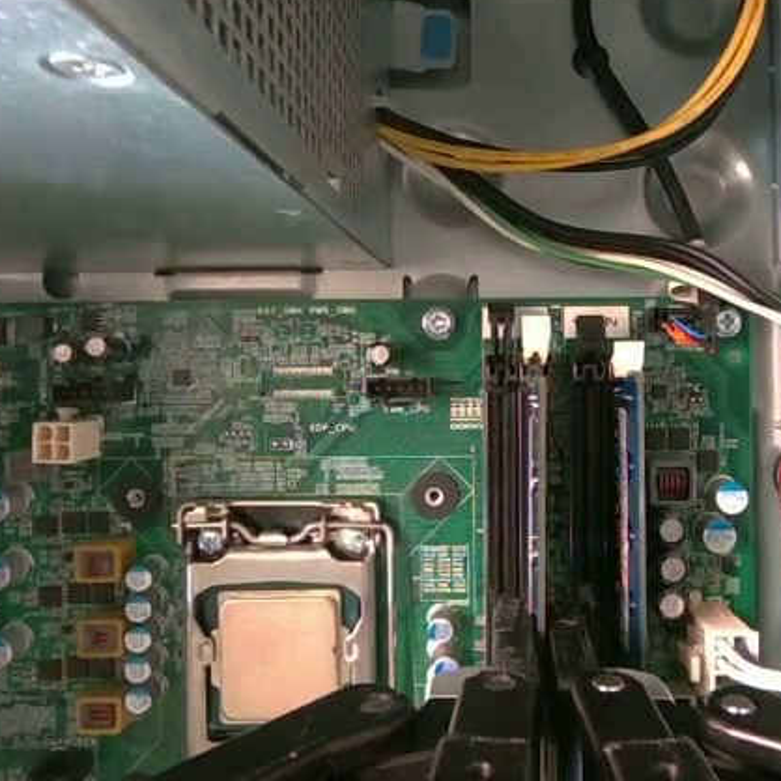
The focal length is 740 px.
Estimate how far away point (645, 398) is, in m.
0.185
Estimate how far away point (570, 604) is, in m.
0.175
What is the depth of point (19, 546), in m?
0.185
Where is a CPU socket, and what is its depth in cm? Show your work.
Position in the image: (290, 593)
Edge pixels: (188, 629), (393, 618)
Span in pixels = sqrt((393 - 188)^2 + (629 - 618)^2) = 205 px
Actual span ≈ 5.0 cm
Distance from the camera = focal length * actual span / span in pixels = 740 * 5.0 / 205 = 18.0 cm
